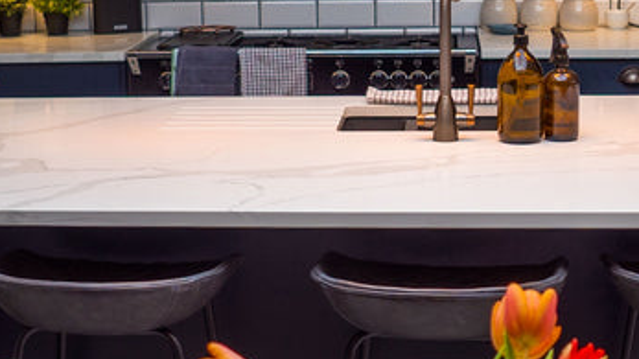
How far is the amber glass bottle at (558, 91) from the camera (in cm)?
307.0
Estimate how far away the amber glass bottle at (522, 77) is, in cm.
304.1
